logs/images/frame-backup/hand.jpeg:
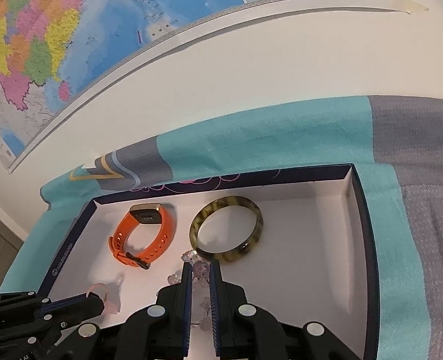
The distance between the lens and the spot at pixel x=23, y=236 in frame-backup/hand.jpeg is 95.0 centimetres.
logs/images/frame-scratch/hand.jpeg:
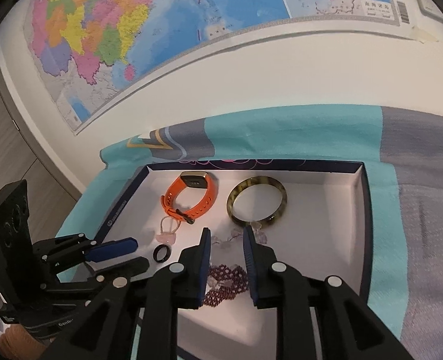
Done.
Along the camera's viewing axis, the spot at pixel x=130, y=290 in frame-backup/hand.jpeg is 16.4 centimetres out.
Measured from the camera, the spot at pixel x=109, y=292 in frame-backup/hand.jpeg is 16.9 centimetres away.
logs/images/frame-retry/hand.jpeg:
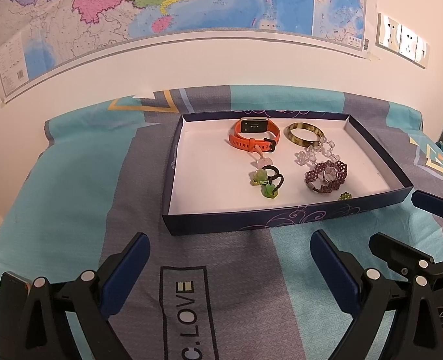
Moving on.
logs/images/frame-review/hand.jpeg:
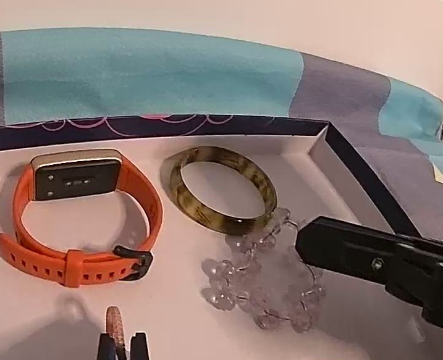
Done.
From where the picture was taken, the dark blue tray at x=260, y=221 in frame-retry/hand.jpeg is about 17.2 centimetres away.
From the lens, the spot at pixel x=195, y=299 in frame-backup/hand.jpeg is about 13.7 centimetres away.
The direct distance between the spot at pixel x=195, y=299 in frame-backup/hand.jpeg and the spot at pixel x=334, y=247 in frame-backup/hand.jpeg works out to 10.4 centimetres.
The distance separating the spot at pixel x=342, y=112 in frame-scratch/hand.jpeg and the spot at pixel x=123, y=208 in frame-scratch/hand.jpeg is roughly 32.8 centimetres.
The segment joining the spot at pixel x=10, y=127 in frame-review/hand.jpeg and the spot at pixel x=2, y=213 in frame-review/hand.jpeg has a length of 4.1 centimetres.
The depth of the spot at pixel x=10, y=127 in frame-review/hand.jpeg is 15.7 centimetres.
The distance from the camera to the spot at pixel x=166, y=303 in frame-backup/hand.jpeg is 7.7 centimetres.
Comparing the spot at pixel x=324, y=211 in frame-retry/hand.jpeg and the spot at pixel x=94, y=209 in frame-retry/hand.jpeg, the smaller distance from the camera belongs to the spot at pixel x=324, y=211 in frame-retry/hand.jpeg.
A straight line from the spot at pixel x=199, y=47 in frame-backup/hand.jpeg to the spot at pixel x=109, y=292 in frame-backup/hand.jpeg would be 26.1 centimetres long.
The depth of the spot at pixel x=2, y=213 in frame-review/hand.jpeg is 15.2 centimetres.
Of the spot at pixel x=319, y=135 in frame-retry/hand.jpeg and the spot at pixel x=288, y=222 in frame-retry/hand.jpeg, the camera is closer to the spot at pixel x=288, y=222 in frame-retry/hand.jpeg.
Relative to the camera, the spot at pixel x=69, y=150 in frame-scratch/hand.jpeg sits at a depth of 73.4 centimetres.
